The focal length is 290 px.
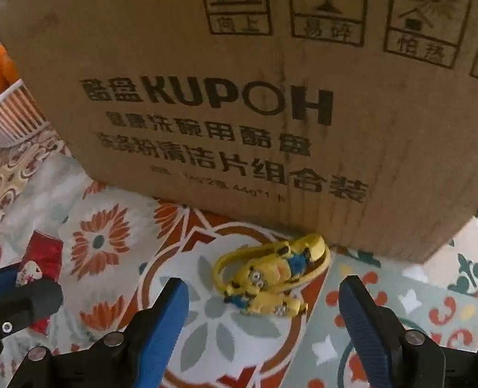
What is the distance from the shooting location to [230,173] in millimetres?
120

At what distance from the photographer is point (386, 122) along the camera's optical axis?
0.07 metres

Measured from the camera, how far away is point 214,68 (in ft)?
0.25

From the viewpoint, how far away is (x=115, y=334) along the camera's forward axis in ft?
0.25

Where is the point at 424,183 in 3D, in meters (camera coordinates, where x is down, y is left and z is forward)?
(-0.004, -0.059, 0.078)

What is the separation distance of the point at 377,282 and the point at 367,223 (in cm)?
4.0

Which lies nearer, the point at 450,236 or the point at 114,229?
the point at 450,236

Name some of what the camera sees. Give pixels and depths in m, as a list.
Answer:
- cardboard box [281,74]: 0.069 m
- yellow minion toy [274,275]: 0.120 m

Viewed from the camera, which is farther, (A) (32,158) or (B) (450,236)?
(A) (32,158)

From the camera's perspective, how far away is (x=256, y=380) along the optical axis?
0.362 feet

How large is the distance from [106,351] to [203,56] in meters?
0.09

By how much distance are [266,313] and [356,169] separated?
0.08 metres

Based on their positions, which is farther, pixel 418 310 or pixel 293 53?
pixel 418 310

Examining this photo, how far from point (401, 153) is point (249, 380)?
0.11 meters

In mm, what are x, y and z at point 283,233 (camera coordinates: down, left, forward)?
(20, -23, 148)

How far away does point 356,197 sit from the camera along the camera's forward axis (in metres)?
0.10

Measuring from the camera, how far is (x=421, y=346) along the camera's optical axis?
0.198 ft

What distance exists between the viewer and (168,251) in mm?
157
